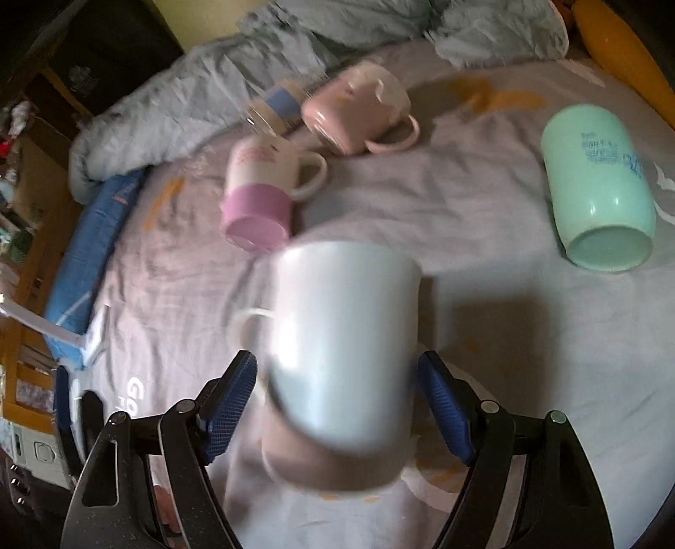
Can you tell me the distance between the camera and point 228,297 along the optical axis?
9.18 inches

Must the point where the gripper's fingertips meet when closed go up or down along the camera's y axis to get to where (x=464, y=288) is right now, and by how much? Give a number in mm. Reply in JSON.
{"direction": "up", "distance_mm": 34}

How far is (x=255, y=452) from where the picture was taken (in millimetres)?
159

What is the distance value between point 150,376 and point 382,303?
281mm

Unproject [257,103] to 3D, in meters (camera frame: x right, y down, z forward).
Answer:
(-0.113, -0.256, 0.290)

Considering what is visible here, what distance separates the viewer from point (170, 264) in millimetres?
298

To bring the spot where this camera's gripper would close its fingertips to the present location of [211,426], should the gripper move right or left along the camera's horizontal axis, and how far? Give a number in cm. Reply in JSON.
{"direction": "left", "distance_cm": 4.1}

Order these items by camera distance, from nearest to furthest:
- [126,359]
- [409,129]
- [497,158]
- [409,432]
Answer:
[409,432], [497,158], [409,129], [126,359]

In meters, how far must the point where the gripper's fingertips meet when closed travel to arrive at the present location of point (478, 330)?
0.09

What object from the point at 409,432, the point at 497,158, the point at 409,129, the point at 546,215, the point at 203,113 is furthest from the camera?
the point at 203,113

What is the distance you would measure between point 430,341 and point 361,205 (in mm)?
127

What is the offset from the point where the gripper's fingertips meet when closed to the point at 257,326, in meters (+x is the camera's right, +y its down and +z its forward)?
(-0.067, -0.002, 0.076)

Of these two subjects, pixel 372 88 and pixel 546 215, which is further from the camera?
pixel 372 88

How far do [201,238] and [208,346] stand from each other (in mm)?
151

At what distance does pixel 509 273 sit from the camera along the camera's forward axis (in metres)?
0.14

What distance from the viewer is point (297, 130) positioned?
1.074 feet

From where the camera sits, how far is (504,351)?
5.05 inches

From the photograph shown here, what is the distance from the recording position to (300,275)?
10.9cm

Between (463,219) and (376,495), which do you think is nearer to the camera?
(376,495)

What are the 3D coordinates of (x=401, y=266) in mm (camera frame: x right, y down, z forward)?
(28, -8, 110)

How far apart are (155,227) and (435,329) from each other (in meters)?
0.45

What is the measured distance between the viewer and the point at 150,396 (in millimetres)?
215

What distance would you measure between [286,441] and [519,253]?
0.18 meters

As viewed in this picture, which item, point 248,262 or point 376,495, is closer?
point 376,495

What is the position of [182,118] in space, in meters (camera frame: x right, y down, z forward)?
(-0.315, -0.337, 0.375)

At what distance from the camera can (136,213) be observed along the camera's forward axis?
0.47 metres

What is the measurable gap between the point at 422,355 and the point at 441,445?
6.7 centimetres
